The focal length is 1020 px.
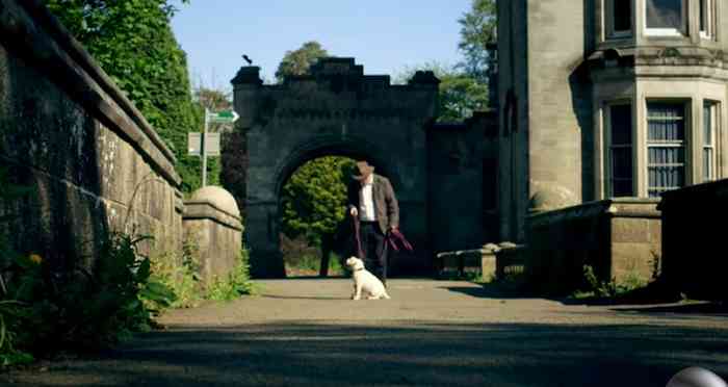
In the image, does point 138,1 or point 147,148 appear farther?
point 138,1

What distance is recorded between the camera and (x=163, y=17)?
20609mm

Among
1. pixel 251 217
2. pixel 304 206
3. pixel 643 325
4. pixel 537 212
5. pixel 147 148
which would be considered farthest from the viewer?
pixel 304 206

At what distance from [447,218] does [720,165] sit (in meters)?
15.2

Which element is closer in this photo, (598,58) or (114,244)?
(114,244)

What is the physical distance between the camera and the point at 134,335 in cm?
588

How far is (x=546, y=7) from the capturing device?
2098 centimetres

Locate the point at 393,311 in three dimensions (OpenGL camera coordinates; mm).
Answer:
(259, -1033, -8945)

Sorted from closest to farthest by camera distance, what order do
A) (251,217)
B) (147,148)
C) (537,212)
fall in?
(147,148) < (537,212) < (251,217)

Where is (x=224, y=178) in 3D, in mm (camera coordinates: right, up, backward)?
(-7439, 802, -54344)

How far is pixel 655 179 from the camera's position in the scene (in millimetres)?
20391

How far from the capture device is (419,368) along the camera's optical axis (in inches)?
165

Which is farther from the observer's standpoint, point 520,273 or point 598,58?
point 598,58

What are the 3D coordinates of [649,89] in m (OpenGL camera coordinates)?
(5.65, 2.05, -20.22)

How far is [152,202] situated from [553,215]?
645 cm

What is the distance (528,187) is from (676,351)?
654 inches

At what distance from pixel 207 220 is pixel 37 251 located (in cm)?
546

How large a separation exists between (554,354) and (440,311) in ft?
13.5

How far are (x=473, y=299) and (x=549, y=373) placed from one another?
7.89 metres

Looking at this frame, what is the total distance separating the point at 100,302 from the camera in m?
4.99

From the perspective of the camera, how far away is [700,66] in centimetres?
2016

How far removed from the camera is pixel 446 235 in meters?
35.0

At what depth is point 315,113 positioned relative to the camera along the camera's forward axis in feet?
113
